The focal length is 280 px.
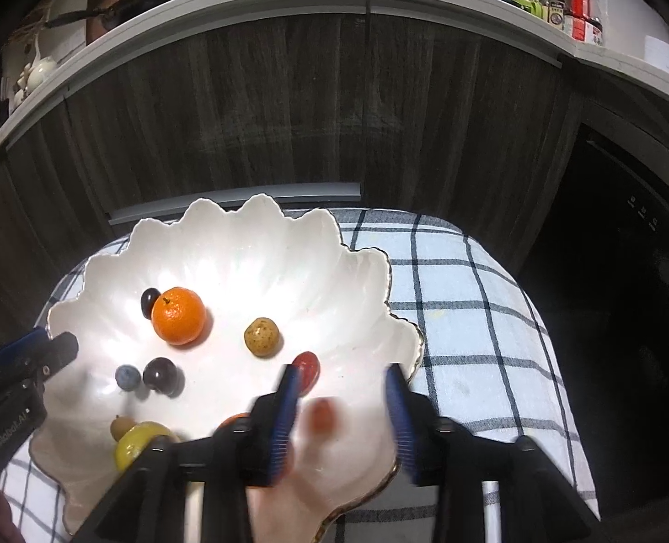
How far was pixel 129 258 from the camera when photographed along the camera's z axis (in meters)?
0.215

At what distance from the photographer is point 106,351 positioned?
18.0 centimetres

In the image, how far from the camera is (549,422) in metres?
0.142

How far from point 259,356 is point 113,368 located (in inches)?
5.45

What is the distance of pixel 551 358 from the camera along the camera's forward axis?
0.188 metres

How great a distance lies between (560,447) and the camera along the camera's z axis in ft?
0.411

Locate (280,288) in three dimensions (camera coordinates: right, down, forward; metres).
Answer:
(-0.044, 0.014, 0.231)

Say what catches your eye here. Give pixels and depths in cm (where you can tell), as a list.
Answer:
- dark grape [160,375]: 16.1 cm
- white scalloped plate [229,242]: 24.2 cm
- checked cloth [467,302]: 23.1 cm
- blurred red grape [323,416]: 15.6 cm
- blueberry [128,377]: 16.6 cm
- yellow-green fruit [140,443]

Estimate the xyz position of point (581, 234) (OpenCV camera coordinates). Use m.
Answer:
(0.451, -0.082, 0.369)

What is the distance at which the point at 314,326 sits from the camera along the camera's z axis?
208 millimetres

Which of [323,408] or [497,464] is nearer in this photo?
[497,464]

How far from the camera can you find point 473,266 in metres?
0.261

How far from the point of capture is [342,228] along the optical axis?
306mm

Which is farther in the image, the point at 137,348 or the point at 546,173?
the point at 546,173

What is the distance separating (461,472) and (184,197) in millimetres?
592

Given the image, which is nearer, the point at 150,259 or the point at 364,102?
the point at 150,259

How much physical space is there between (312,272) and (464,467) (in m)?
0.182

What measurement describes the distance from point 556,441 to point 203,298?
315mm
